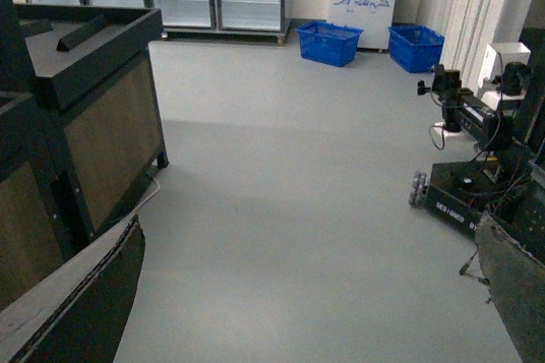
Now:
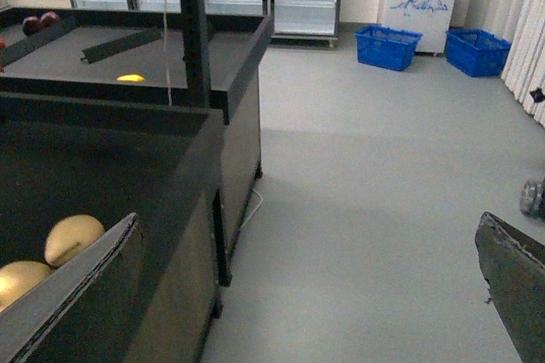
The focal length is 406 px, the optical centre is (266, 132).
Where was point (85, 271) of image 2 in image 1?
on the gripper
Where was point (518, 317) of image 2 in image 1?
on the gripper
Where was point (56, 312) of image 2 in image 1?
on the gripper
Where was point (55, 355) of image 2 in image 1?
on the gripper
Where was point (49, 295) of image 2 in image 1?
on the gripper
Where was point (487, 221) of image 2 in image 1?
on the gripper
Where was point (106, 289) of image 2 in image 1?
on the gripper
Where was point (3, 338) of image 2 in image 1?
on the gripper
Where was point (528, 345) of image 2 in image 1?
on the gripper
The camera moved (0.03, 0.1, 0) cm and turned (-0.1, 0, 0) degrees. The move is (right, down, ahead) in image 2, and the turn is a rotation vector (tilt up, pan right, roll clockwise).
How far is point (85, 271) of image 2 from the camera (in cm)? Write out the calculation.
Same point in image 1: it moves with the camera, so can't triangulate
Depth ≈ 7.7 cm
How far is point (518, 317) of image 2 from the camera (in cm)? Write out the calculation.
Same point in image 1: it moves with the camera, so can't triangulate
Depth ≈ 8.4 cm
